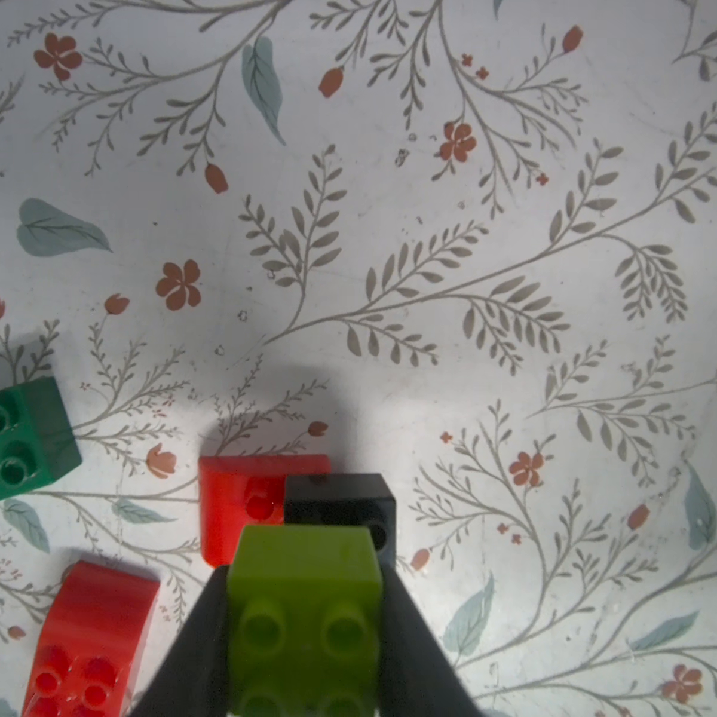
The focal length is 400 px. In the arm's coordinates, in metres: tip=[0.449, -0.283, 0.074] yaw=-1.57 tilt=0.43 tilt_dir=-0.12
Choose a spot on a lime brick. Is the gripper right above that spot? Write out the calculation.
Lime brick: at (303, 588)
Spot straight below the gripper: (300, 583)
Gap right in the image ≈ -0.001 m
Gap up in the image ≈ 0.009 m
Image right, in the arm's axes = (cos(yaw), sin(yaw)) = (cos(-1.57), sin(-1.57)) = (0.001, -1.000)
Image up, in the arm's axes = (-sin(yaw), cos(yaw)) = (1.000, 0.001)
Move = gap right * image right + gap up * image up = -0.001 * (0.001, -1.000) + 0.009 * (1.000, 0.001) = (0.009, 0.001) m
New position = tip + move = (0.449, -0.283) + (0.009, 0.001) = (0.458, -0.282) m
Distance to move = sqrt(0.009^2 + 0.001^2) = 0.009 m
Lined up (within 0.02 m)? 0.009 < 0.02, so yes
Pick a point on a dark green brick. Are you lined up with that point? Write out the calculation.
Dark green brick: at (4, 444)
Spot straight below the gripper: (300, 583)
Gap right in the image ≈ -0.092 m
Gap up in the image ≈ 0.023 m
Image right, in the arm's axes = (cos(yaw), sin(yaw)) = (cos(-1.57), sin(-1.57)) = (0.001, -1.000)
Image up, in the arm's axes = (-sin(yaw), cos(yaw)) = (1.000, 0.001)
Move = gap right * image right + gap up * image up = -0.092 * (0.001, -1.000) + 0.023 * (1.000, 0.001) = (0.023, 0.092) m
New position = tip + move = (0.449, -0.283) + (0.023, 0.092) = (0.472, -0.191) m
Distance to move = sqrt(0.023^2 + 0.092^2) = 0.095 m
Lined up (within 0.02 m)? 0.095 >= 0.02, so no
